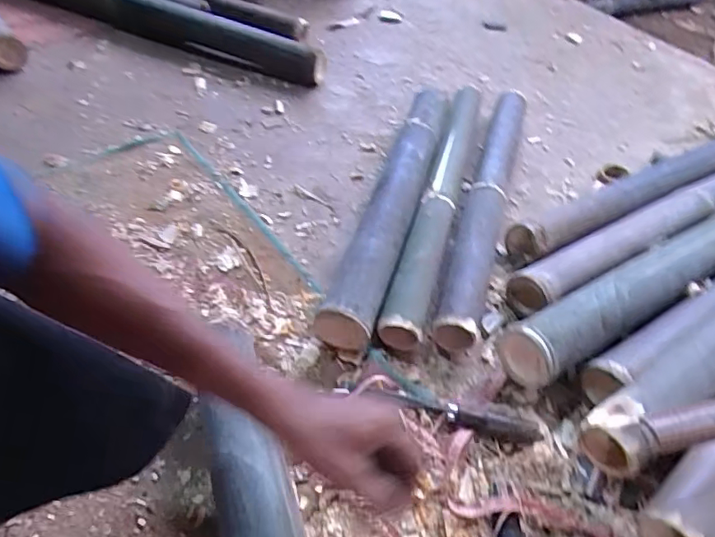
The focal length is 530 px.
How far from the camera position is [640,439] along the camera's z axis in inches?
20.90

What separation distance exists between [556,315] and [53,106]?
3.152 feet

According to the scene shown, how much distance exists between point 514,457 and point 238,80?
2.956 ft

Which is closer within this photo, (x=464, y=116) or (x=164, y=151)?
(x=164, y=151)

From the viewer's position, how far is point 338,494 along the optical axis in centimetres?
58.3

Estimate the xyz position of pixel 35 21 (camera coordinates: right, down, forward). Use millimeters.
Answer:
(-695, -531, 1151)

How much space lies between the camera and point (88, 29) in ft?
3.918

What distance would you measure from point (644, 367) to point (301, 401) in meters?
0.451

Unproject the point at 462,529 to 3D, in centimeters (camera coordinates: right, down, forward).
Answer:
(11.4, 28.3, 57.8)

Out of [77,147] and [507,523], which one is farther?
[77,147]

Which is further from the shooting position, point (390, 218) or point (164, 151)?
point (164, 151)

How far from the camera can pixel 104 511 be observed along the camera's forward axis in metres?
0.564

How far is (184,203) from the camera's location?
2.853ft

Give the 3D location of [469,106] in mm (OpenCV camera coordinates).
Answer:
(226, -327, 1080)

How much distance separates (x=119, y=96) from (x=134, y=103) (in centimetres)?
3.8

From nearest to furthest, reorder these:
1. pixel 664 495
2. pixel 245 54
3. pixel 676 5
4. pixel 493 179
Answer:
1. pixel 664 495
2. pixel 493 179
3. pixel 245 54
4. pixel 676 5

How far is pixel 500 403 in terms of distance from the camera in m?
0.672

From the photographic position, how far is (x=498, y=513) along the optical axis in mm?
577

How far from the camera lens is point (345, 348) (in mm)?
712

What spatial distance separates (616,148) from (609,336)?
53.5 cm

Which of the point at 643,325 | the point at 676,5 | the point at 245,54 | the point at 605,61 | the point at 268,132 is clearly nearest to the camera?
the point at 643,325

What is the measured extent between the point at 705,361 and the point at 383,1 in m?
1.225

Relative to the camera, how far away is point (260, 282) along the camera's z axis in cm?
77.7
